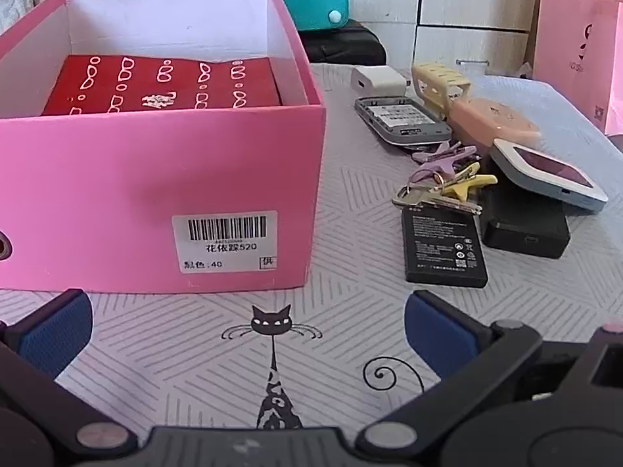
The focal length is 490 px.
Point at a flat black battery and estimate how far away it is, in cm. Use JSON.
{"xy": [443, 245], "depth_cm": 27.7}
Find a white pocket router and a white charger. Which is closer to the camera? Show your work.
White pocket router: at (549, 173), depth ≈ 30.4 cm
White charger: at (378, 80), depth ≈ 44.7 cm
Depths: 30.4 < 44.7
Closer: white pocket router
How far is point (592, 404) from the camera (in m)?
0.056
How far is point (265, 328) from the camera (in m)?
0.243
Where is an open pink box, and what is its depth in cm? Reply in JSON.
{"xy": [118, 175], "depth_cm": 21.5}
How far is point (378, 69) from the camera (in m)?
0.463
